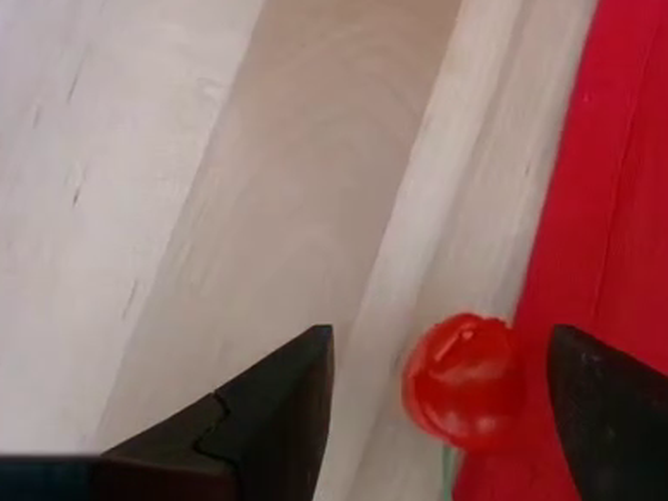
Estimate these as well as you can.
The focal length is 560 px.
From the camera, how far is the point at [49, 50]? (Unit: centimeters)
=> Somewhere near 14.6 cm.
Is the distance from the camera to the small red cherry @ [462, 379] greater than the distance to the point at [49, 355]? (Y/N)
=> N.
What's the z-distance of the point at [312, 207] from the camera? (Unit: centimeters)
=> Approximately 12.9 cm.
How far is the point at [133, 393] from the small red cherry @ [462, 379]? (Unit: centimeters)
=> Roughly 7.2 cm in a straight line.
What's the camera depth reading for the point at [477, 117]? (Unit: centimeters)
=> 12.7 cm from the camera.
